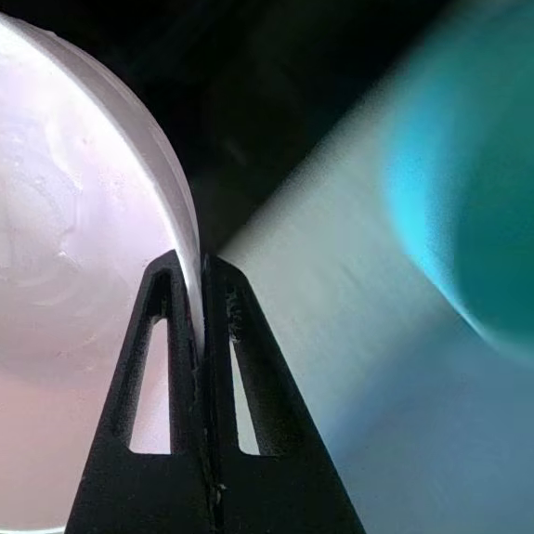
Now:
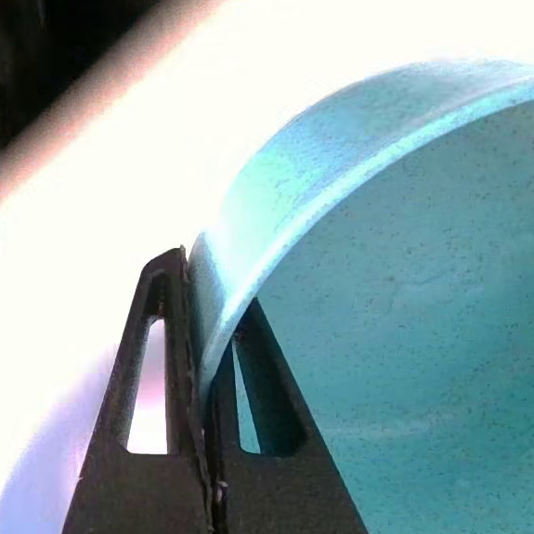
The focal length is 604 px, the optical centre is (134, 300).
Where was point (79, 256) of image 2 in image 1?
[351, 229]
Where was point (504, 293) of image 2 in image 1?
out of view
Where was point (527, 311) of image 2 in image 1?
out of view
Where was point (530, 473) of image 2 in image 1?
out of view
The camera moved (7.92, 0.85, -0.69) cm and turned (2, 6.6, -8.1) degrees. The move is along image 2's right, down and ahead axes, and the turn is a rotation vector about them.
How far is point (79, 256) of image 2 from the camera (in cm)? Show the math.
Match in image 1: (351, 229)
Lens distortion: small
Corrected for the turn = (351, 229) rotated by (-2, -6.6, 8.1) degrees = (281, 278)
Disparity in x = 281 - 79 = 202 px
Pixels from centre = 281 - 134 = 147 px
Depth = (focal length × move right - pixels from centre × move ahead) / disparity = (604 × 7.92 - 147 × (-0.69)) / 202 = (4783.68 - (-101.43)) / 202 = 4885.11 / 202 = 24.2 cm
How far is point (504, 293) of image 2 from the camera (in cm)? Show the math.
Match in image 1: out of view, so can't triangulate
Estimated depth ≈ 15.9 cm
